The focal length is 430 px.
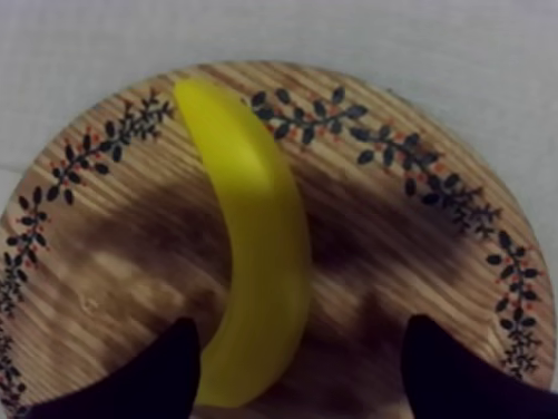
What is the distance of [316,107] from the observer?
0.197 meters

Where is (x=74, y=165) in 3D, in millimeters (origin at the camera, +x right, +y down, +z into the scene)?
(-111, -24, 213)

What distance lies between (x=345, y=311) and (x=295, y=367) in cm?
3.9

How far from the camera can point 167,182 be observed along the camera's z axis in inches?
8.24

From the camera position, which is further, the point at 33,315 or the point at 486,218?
the point at 33,315

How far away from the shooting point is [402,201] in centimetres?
19.7

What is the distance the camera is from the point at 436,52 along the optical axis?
19.7 centimetres

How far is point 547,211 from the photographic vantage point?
198mm

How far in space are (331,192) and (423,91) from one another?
0.227ft

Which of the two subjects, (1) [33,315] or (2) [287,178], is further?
(1) [33,315]

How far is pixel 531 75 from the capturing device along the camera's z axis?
19.2 centimetres

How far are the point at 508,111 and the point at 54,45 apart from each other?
0.852 ft

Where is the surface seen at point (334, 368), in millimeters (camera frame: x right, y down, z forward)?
(28, 81, 208)

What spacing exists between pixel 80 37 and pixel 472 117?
22.1 cm

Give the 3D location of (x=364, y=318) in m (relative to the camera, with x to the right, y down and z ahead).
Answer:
(0.042, 0.053, 0.204)

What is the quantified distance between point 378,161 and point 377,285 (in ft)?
0.197

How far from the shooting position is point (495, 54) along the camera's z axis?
0.634 ft

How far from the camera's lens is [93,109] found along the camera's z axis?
20.8cm

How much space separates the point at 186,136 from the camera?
203 millimetres
